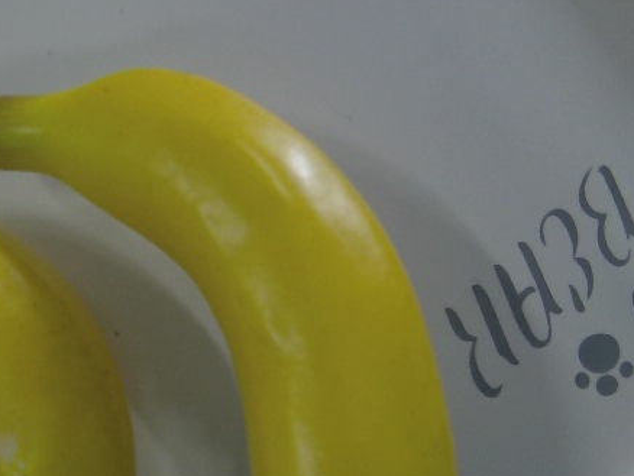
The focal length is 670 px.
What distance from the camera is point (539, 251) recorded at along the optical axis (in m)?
0.21

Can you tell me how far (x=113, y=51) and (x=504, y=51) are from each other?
0.12 m

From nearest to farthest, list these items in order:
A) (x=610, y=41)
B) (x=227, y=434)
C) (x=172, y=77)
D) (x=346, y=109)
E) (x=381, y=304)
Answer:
(x=381, y=304) → (x=172, y=77) → (x=227, y=434) → (x=346, y=109) → (x=610, y=41)

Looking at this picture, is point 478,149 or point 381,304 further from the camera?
point 478,149

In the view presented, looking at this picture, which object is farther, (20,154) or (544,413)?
(544,413)

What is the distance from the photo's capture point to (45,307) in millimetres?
132

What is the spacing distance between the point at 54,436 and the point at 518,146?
158mm

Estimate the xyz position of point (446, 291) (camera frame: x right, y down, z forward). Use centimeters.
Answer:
(3.8, 1.6, 20.0)

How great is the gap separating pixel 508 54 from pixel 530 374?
0.10 meters

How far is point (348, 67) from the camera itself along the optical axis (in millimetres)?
203

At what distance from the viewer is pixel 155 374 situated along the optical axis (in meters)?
0.17

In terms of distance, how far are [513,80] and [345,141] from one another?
0.06 meters

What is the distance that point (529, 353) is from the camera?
0.20 m

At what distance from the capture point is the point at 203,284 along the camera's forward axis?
0.383 ft

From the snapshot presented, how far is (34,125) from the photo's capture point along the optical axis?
13.3 centimetres

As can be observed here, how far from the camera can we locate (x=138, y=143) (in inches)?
4.73

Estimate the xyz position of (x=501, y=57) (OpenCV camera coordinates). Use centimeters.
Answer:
(5.8, -5.7, 21.7)

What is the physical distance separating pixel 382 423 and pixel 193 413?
8.3 centimetres

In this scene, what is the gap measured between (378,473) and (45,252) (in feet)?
0.36

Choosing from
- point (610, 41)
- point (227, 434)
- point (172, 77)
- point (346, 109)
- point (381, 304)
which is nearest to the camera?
point (381, 304)

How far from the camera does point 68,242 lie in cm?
17.1

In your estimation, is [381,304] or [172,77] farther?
[172,77]

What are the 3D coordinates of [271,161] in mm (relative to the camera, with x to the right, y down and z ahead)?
(-8, -13, 113)
